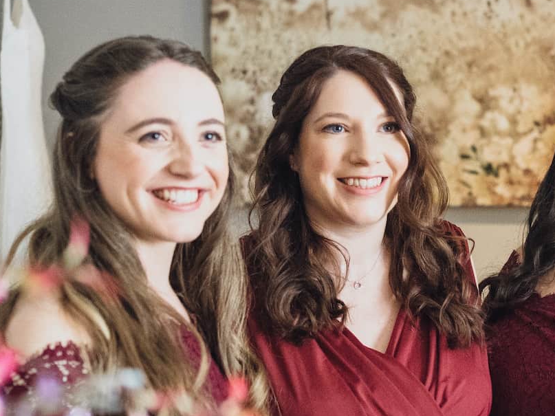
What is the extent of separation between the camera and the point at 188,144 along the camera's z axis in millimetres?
1389

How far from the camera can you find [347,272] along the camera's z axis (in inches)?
71.5

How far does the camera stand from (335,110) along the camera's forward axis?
1741 millimetres

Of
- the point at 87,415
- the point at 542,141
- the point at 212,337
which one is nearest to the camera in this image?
the point at 87,415

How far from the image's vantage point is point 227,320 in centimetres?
157

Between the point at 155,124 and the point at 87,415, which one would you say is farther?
the point at 155,124

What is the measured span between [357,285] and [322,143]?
0.25m

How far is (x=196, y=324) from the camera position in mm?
1575

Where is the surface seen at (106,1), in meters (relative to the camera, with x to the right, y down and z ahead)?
(-0.48, -0.58, 3.11)

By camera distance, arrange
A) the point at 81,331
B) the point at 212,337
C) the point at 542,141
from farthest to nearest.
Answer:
the point at 542,141 → the point at 212,337 → the point at 81,331

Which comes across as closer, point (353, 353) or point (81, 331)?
point (81, 331)

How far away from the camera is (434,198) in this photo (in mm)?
1875

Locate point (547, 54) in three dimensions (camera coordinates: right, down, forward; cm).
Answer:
(79, -45, 320)

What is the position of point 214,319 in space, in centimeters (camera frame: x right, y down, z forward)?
(-9, 16, 157)

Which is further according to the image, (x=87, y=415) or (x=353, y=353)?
(x=353, y=353)

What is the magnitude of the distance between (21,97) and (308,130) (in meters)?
0.92

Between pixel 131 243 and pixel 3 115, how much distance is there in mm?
1115

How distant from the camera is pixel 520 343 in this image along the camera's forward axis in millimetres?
1826

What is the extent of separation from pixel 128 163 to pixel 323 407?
1.65ft

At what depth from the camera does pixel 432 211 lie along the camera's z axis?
6.21ft

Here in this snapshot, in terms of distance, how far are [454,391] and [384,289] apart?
0.22 meters

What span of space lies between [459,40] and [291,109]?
152cm

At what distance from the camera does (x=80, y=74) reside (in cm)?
144
